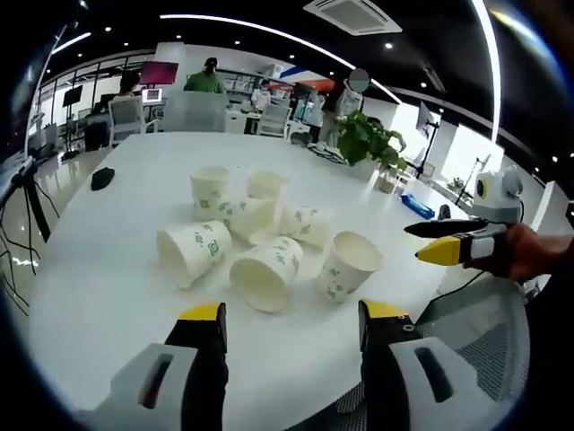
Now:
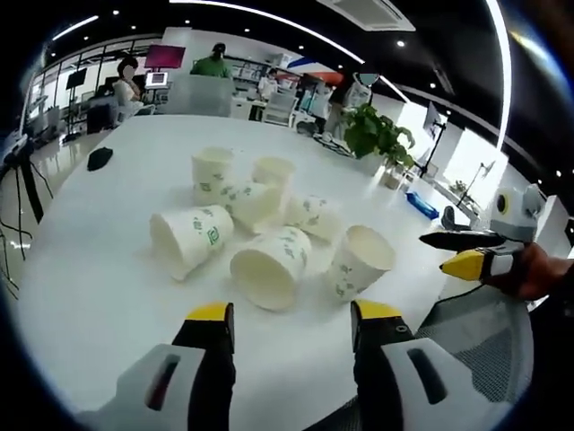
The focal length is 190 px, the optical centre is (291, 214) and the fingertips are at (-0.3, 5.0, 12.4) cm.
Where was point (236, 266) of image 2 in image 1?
[235, 274]
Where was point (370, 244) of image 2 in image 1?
[356, 248]
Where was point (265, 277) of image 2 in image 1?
[261, 283]
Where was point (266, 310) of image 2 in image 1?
[264, 313]
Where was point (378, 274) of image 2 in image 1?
[365, 275]
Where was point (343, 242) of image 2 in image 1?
[331, 248]
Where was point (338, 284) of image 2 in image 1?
[329, 286]
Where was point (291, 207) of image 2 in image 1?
[284, 218]
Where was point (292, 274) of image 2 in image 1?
[283, 279]
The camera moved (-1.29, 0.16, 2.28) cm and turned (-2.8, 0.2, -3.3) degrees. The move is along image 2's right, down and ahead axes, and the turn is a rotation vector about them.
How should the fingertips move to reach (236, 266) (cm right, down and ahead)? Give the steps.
In image 1: (235, 274)
Lens distortion: small
With the camera's turn undone = (235, 274) rotated by (2.8, -0.2, 3.3) degrees = (232, 261)
Shift in y = 261 - 266 = -5 px, too small to triangulate
Depth by eye ~ 18.3 cm
Right of the camera ~ -5.7 cm
Down from the camera ~ 5.3 cm
From the fingertips = (right, down, depth) - fingertips = (-5.7, 5.3, 18.3) - (-0.3, 5.0, 12.4) = (-5.4, 0.3, 5.9) cm
Between the fingers? no
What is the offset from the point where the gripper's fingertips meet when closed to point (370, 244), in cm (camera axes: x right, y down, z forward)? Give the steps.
In image 1: (356, 248)
Lens distortion: too large to triangulate
Depth by eye ~ 21.6 cm
Right of the camera ~ 9.7 cm
Down from the camera ~ 3.7 cm
From the fingertips = (right, down, depth) - fingertips = (9.7, 3.7, 21.6) - (-0.3, 5.0, 12.4) = (10.0, -1.3, 9.2) cm
Between the fingers? no
